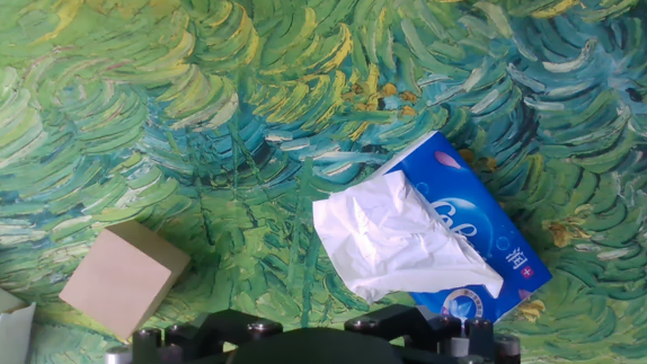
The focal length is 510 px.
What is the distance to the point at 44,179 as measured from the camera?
426mm

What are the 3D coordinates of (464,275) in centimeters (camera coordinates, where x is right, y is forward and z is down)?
(10.3, 37.4, 6.8)

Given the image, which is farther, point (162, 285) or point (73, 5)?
point (73, 5)

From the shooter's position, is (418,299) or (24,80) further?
(24,80)

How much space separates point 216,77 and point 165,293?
18.3 cm

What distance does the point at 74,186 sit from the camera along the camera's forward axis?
0.426 metres

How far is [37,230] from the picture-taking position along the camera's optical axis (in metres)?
0.426

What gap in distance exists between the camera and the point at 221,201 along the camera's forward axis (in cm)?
43.0

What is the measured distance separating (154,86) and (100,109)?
0.160 ft

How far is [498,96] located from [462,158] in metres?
0.061

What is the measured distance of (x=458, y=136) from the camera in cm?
43.0

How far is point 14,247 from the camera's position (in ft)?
1.397

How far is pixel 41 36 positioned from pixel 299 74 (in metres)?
0.217

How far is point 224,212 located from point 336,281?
0.365 ft

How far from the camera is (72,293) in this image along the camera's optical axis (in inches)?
14.56

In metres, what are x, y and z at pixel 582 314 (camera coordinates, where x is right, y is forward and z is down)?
(0.220, 0.438, 0.113)

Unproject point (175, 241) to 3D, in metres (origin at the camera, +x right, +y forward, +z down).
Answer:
(-0.125, 0.430, 0.050)

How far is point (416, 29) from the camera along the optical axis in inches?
16.88

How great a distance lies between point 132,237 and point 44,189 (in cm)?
10.4

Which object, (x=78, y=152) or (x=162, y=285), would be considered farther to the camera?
(x=78, y=152)

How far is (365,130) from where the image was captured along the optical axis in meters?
0.431
